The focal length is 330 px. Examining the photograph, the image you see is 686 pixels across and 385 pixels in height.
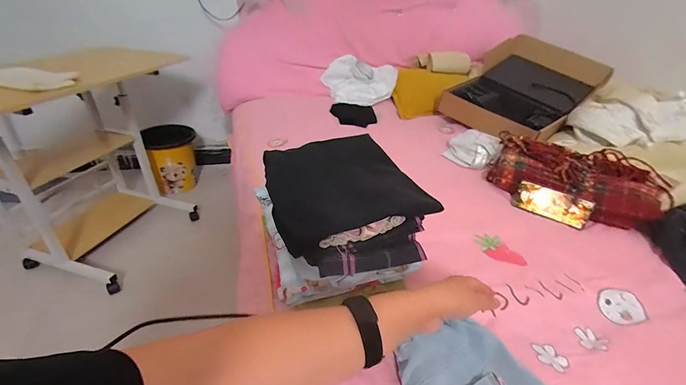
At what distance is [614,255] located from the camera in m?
0.673

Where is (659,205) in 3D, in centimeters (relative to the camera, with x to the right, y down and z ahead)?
(69.7, 2.8, 72.6)

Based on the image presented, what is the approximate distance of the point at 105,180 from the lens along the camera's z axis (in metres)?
1.466

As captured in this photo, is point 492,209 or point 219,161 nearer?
point 492,209

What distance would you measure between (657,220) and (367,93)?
3.052 ft

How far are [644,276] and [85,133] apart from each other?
1.742 m

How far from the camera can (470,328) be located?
457mm

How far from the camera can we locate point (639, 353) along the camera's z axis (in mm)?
500

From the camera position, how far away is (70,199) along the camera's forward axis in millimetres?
1332

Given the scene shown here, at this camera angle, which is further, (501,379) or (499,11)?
(499,11)

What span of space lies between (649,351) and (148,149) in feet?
5.607

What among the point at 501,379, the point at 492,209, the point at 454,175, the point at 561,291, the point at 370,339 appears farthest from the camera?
the point at 454,175

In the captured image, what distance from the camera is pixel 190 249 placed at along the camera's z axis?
4.225 feet

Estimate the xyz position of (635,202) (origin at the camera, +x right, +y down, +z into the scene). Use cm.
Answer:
(65.1, 2.2, 73.4)

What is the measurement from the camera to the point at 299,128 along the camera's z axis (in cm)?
150.5

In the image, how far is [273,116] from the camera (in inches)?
56.44

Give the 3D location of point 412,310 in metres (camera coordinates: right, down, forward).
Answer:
(0.077, 0.130, 0.364)

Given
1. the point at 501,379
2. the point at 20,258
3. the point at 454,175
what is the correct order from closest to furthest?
the point at 501,379 < the point at 454,175 < the point at 20,258

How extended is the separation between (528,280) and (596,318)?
11.2 cm

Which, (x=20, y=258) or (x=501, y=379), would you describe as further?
(x=20, y=258)

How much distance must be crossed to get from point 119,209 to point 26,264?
341mm

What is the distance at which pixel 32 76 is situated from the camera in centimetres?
91.1

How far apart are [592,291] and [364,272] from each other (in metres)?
0.440
